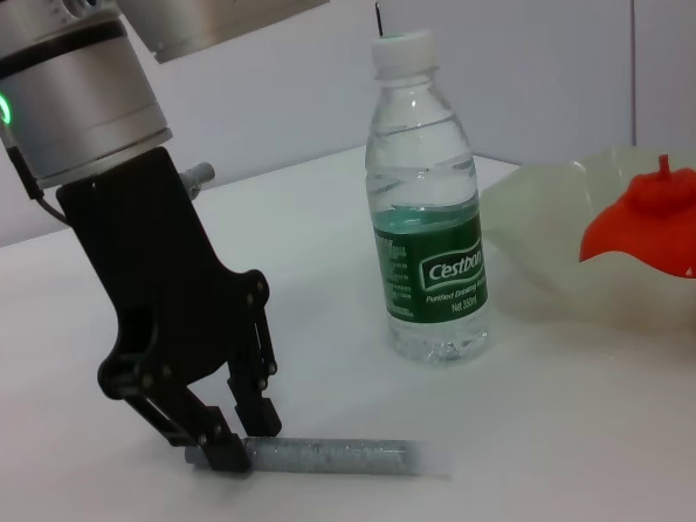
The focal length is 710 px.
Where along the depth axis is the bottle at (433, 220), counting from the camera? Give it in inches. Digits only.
14.6
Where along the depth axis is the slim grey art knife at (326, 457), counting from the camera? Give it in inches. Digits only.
13.7
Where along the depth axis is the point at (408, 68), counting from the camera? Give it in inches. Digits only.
13.8
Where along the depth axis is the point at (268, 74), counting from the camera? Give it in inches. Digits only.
34.1
